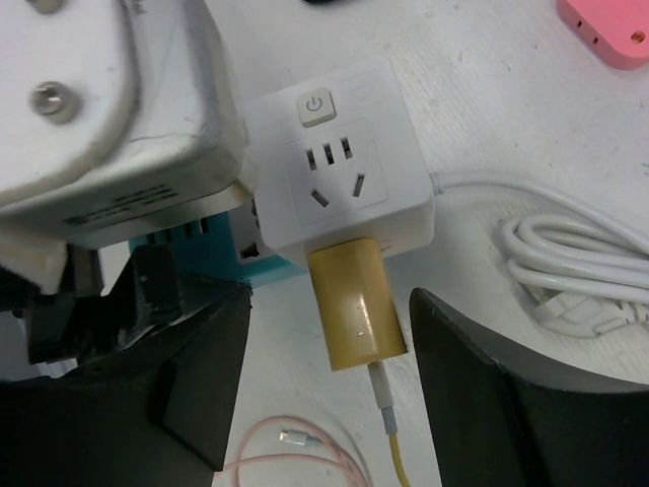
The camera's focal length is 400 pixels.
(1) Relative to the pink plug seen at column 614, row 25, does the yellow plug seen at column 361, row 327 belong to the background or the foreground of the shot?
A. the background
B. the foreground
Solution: B.
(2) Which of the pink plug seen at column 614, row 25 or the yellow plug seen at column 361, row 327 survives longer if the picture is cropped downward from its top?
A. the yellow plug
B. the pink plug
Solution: A.
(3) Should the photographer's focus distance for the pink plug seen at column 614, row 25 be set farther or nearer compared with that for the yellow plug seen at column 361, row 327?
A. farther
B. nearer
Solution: A.
